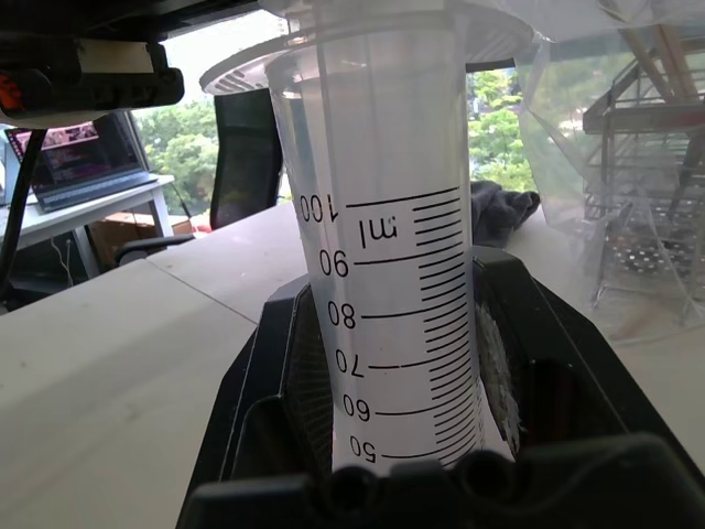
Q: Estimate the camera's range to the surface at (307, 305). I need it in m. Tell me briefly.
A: Along the camera's viewing axis, the surface at (307, 305) is 0.085 m out.
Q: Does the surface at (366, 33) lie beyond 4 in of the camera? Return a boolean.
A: false
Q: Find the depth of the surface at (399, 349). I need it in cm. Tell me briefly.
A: The range from the camera to the surface at (399, 349) is 8.1 cm.
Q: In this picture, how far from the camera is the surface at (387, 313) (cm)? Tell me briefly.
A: Seen from the camera, the surface at (387, 313) lies at a depth of 7.9 cm.
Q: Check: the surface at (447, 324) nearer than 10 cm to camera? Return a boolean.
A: true
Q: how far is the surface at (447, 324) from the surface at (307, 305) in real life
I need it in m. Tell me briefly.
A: The distance separating the surface at (307, 305) and the surface at (447, 324) is roughly 0.027 m.
